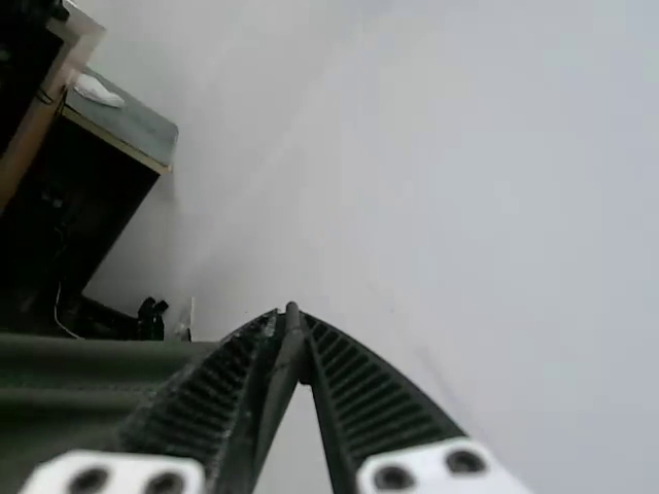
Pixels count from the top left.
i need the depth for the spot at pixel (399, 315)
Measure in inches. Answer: About 27.7 inches
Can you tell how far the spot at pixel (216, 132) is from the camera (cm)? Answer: About 133.9 centimeters
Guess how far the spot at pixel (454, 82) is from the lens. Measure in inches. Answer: About 30.5 inches
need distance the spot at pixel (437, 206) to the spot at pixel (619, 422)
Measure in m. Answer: About 0.369 meters
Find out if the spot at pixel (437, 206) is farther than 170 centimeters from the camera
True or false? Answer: False
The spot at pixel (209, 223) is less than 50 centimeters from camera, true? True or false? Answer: False
